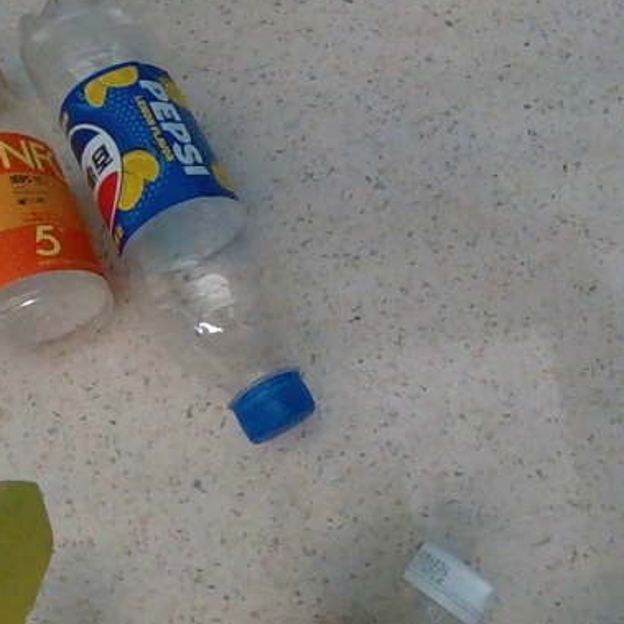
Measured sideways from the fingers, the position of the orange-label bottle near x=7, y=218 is 5.7 in left.
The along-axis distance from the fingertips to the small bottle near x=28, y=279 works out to 6.1 in.
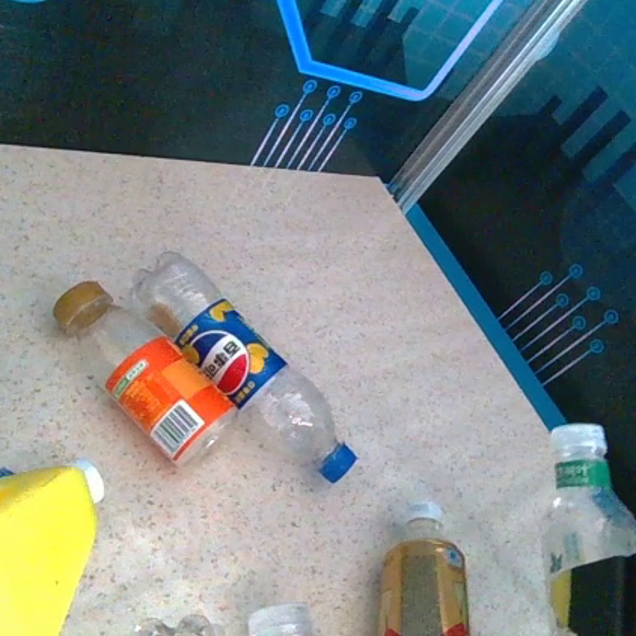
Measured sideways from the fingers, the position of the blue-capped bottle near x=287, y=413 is 2.9 in left.
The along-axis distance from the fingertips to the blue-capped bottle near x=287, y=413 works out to 11.6 in.
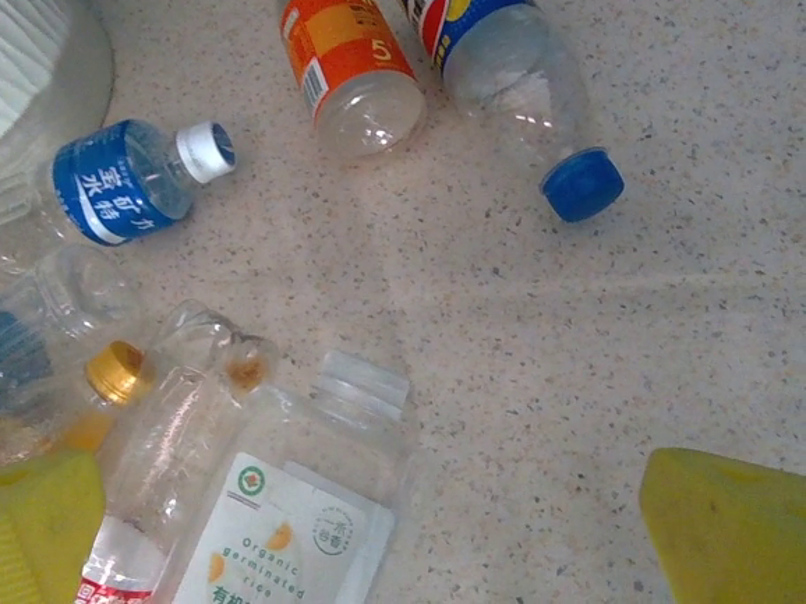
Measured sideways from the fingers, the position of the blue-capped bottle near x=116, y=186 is 5.1 in left.
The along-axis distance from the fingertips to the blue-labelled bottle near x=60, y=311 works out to 6.5 in.
